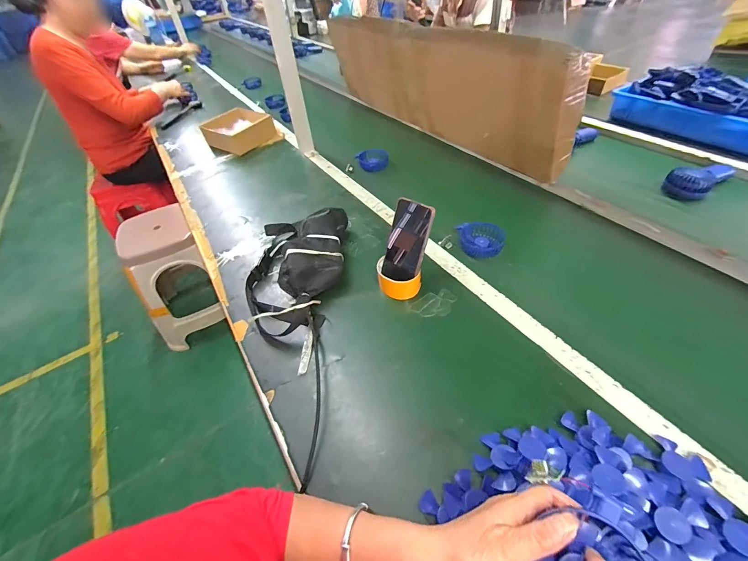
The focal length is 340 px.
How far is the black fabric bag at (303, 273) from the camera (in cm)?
67.9
